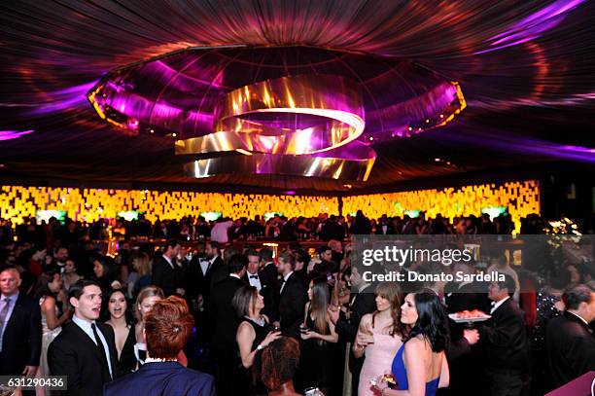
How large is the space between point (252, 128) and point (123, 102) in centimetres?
254

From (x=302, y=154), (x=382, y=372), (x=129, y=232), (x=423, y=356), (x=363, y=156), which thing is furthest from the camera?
(x=129, y=232)

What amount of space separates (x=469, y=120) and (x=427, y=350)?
7.59 meters

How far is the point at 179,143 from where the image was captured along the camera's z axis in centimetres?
974

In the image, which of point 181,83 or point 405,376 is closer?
point 405,376

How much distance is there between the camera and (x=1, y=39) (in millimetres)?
5512

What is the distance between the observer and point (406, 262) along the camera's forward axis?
734 cm

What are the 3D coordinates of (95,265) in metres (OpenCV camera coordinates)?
(-2.45, 0.82, 6.85)

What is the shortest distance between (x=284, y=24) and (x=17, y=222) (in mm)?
15755

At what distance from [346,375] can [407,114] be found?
773 centimetres

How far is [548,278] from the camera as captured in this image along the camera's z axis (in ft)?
22.5

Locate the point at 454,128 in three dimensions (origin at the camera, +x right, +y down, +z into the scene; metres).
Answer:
(2.99, -1.31, 10.72)

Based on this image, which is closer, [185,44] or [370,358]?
[370,358]

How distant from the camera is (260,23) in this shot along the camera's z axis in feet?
18.1

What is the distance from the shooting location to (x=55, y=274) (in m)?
6.22

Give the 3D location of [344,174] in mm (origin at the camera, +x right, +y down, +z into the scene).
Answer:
(946, -468, 11305)

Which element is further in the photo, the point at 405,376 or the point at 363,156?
the point at 363,156

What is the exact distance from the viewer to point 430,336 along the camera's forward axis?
9.96 feet

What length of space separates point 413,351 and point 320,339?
6.77 feet

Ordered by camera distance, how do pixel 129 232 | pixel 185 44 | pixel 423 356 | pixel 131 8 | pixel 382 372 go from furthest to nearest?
pixel 129 232
pixel 185 44
pixel 131 8
pixel 382 372
pixel 423 356

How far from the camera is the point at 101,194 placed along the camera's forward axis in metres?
20.2

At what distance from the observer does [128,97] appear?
11.1 metres

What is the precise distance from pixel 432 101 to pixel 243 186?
42.6ft
